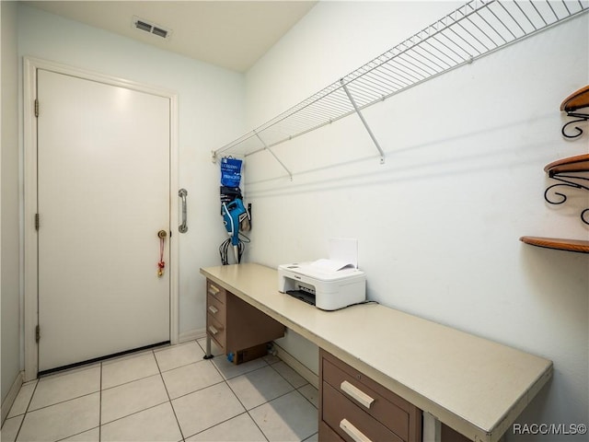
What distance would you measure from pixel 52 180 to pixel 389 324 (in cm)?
253

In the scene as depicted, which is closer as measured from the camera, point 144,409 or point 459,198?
point 459,198

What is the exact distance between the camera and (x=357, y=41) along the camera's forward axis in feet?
5.26

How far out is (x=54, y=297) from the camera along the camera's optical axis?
2.07 meters

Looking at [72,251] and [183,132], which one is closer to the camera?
[72,251]

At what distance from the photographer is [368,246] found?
1.54 m

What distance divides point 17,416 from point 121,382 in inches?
20.8

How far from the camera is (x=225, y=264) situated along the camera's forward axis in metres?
2.74

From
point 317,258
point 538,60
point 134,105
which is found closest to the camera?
point 538,60

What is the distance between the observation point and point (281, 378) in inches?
79.7

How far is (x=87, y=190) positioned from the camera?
216 cm

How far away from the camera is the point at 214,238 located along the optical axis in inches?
109

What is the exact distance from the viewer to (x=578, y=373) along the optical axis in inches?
34.0

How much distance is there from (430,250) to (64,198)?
258 centimetres

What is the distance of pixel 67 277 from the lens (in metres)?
2.11

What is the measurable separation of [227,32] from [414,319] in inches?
98.6

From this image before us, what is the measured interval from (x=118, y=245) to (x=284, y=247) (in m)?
1.42

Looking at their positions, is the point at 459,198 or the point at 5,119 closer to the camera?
the point at 459,198

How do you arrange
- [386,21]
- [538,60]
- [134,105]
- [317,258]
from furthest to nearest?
1. [134,105]
2. [317,258]
3. [386,21]
4. [538,60]

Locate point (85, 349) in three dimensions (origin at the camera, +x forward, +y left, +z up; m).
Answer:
(2.18, 1.70, -1.04)

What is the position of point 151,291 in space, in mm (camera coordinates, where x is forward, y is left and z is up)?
(2438, 1299, -639)

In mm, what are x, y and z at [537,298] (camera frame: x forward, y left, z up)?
(941, -850, -273)

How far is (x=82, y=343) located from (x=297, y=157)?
2284 mm
